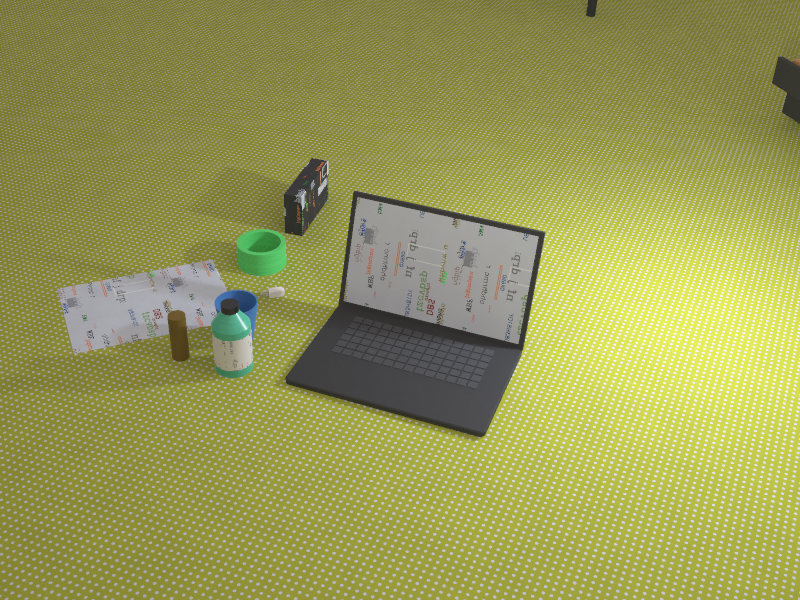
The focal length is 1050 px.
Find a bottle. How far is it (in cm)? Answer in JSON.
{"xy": [232, 340], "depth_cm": 172.8}
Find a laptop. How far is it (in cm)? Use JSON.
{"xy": [426, 314], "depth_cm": 188.5}
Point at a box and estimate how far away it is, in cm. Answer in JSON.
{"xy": [306, 197], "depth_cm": 212.6}
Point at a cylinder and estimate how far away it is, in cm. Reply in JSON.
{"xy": [178, 335], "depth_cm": 177.3}
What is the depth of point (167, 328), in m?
1.880
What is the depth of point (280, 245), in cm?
202.9
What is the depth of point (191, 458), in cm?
161.5
